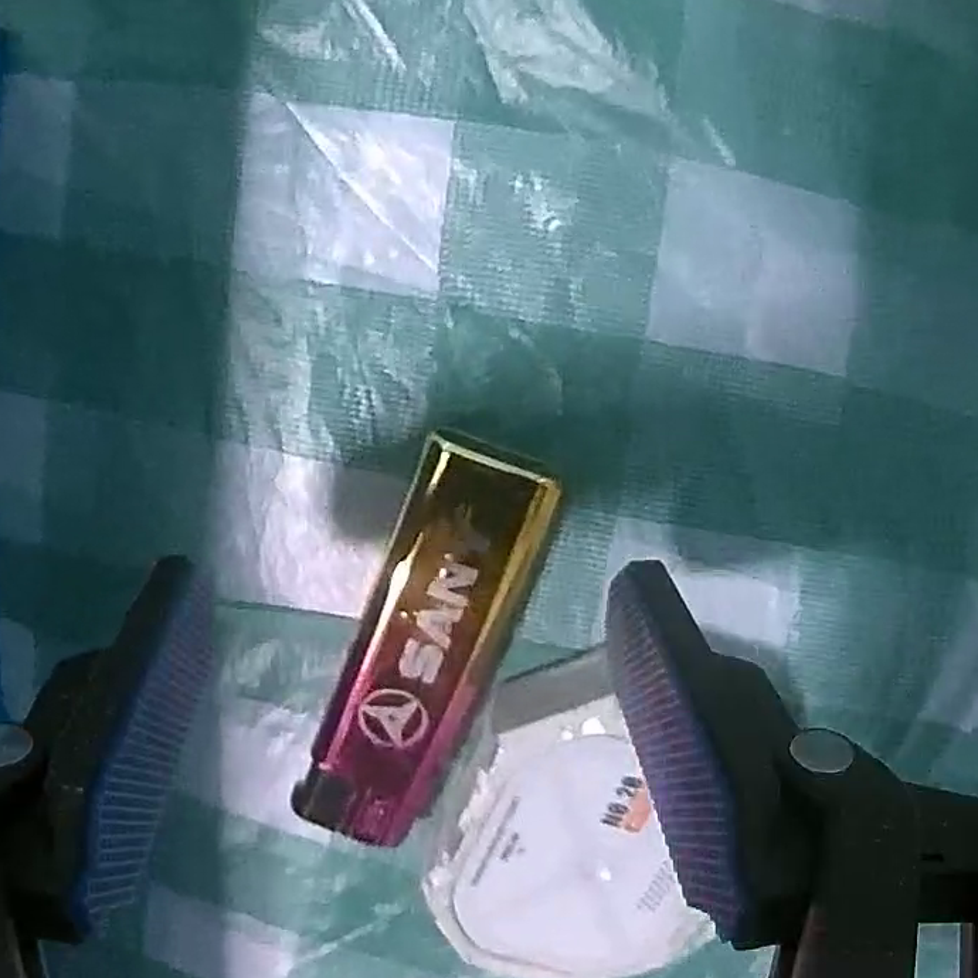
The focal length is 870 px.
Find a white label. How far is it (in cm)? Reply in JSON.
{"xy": [567, 862], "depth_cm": 12.8}
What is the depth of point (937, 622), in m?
0.133
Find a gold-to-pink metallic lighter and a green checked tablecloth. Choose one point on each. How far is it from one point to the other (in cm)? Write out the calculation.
Gold-to-pink metallic lighter: pixel (437, 645), depth ≈ 13.7 cm
Green checked tablecloth: pixel (863, 321), depth ≈ 12.9 cm
Difference in the image plane ≈ 8.8 cm
Depth difference = 13.7 − 12.9 = 0.8 cm
Straight-line distance = √(difference in the image plane² + depth difference²) = √(8.8² + 0.8²) = 8.8 cm
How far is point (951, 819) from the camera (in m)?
0.065
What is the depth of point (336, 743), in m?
0.142
